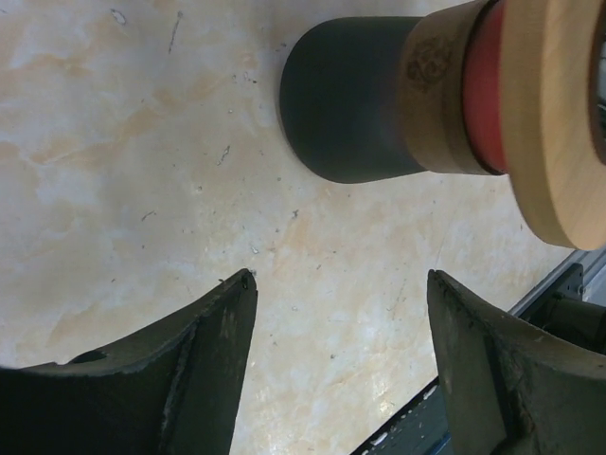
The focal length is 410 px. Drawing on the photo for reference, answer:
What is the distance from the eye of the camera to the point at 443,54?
143 mm

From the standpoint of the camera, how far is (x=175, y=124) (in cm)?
18.8

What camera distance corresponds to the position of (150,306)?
0.636 feet

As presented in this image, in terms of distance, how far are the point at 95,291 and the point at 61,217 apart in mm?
34

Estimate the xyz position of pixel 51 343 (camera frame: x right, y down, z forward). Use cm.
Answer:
(-10.0, 4.7, 17.3)

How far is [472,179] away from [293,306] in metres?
0.199

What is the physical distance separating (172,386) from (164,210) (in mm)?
125

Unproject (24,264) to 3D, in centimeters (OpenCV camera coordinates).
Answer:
(-10.5, 1.4, 16.4)

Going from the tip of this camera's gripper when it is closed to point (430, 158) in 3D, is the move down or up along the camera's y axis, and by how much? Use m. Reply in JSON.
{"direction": "up", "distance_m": 0.048}

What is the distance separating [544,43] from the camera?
95 mm

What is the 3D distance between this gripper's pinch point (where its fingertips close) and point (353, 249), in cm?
11.9

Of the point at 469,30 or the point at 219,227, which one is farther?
the point at 219,227

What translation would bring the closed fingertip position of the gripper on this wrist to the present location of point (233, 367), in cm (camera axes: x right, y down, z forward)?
(-3.4, 2.0, -3.0)

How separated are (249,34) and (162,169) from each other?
79mm

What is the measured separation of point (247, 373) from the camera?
231 millimetres

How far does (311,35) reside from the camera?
20.7 cm

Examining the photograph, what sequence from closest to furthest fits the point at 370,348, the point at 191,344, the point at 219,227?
the point at 191,344
the point at 219,227
the point at 370,348

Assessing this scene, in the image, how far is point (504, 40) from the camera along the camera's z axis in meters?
0.101

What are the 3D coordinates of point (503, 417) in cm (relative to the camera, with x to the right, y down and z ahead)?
(3.9, 3.7, 7.6)

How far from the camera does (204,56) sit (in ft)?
0.628

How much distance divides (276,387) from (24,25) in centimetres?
20.7

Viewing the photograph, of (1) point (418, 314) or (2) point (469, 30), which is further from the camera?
(1) point (418, 314)

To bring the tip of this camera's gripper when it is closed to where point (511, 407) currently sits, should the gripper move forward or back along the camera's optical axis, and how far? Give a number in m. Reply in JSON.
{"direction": "back", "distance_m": 0.076}

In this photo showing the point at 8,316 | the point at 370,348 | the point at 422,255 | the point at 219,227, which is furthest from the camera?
the point at 422,255

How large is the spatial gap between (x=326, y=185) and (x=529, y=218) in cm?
13.8

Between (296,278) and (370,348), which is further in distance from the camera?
(370,348)

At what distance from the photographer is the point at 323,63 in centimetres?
19.3
